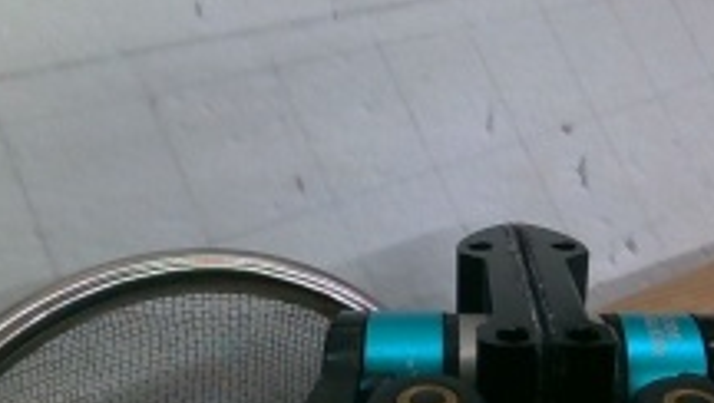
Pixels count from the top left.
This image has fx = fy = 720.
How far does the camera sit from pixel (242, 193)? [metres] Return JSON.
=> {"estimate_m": 0.110}
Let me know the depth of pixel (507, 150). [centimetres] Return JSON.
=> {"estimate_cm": 13.0}
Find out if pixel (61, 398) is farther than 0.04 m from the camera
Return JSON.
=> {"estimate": true}
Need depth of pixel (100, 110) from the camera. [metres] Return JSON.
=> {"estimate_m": 0.107}
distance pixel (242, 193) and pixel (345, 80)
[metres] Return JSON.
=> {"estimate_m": 0.028}
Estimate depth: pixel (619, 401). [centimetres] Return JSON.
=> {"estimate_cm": 7.3}
